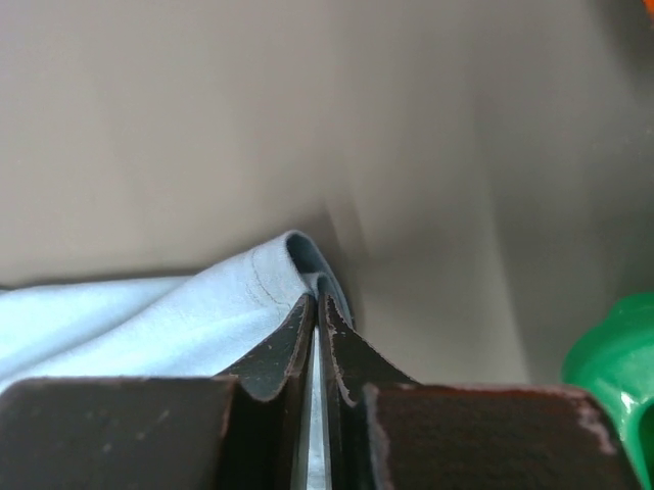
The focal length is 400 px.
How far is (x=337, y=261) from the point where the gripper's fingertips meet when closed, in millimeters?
19

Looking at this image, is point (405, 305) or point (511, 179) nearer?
point (511, 179)

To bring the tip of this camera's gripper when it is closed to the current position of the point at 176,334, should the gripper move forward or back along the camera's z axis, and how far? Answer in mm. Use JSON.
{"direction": "forward", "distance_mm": 35}

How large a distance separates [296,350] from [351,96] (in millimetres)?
93

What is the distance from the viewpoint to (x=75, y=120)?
0.702ft

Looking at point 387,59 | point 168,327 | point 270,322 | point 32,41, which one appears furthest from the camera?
point 32,41

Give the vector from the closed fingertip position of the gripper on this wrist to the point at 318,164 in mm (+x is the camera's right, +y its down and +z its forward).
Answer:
(0, -52, 4)

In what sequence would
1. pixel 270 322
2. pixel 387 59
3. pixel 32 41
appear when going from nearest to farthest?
pixel 387 59 → pixel 270 322 → pixel 32 41

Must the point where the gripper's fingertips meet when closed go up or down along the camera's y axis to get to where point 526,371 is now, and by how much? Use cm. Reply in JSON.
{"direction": "down", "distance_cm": 2.2}

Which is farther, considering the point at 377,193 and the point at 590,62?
the point at 377,193

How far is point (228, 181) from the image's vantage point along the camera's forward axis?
17.5cm

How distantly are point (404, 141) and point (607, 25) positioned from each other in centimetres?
6.2

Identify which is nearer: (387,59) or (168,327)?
(387,59)

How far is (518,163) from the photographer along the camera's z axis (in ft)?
0.40

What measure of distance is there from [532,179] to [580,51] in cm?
3.6

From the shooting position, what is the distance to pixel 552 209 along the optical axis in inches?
4.76

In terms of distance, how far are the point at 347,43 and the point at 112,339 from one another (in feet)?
0.59

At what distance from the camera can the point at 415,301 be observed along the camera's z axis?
14.8 centimetres

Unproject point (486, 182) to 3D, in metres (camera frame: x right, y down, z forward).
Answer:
(0.051, -0.021, 0.128)

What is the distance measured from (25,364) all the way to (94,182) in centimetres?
13.7

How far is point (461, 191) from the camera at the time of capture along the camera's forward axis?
5.19 inches

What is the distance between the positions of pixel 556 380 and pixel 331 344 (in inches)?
3.30

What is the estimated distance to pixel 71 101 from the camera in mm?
212

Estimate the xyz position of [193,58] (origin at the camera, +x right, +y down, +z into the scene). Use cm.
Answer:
(-5.7, -8.1, 16.9)

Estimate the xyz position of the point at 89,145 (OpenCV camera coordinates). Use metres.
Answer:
(-0.128, -0.055, 0.213)

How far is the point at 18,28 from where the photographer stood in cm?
21.9

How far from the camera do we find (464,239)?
13.5 centimetres
